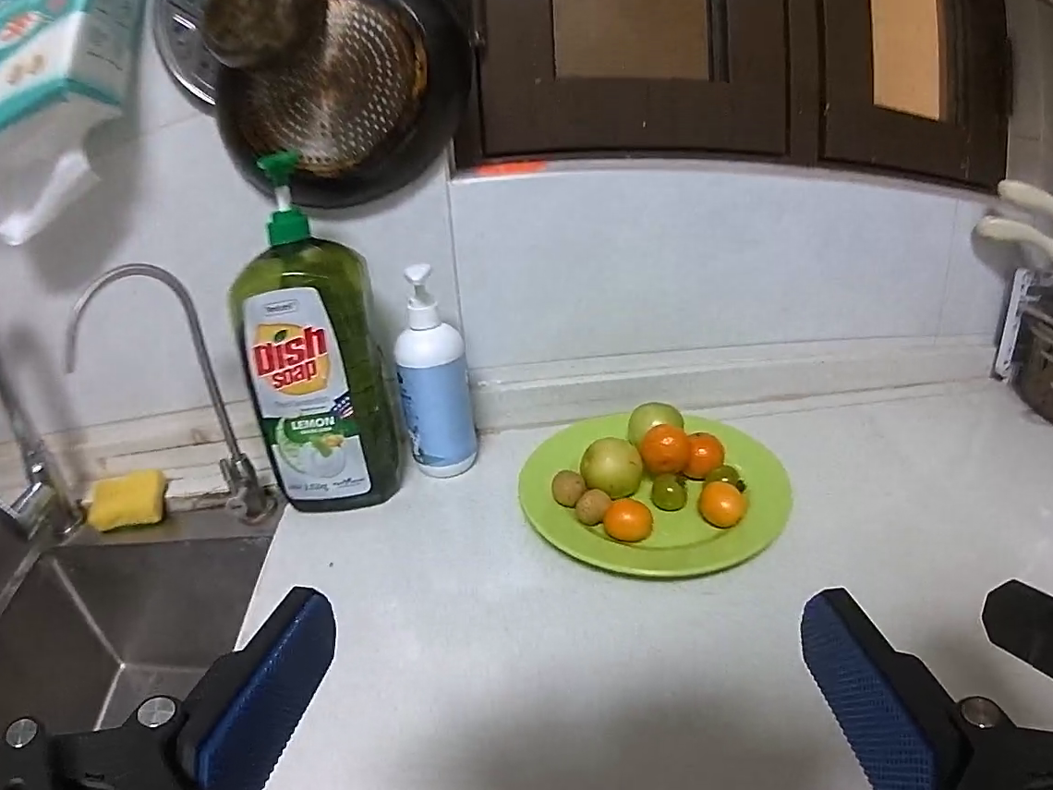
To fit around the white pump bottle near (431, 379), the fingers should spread 5.8 centimetres.
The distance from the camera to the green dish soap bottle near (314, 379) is 39.7 centimetres.
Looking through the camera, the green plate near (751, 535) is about 39.5 centimetres away.
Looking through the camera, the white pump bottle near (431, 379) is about 45.1 centimetres away.
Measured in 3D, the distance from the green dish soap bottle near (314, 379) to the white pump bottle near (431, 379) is 9.7 centimetres.
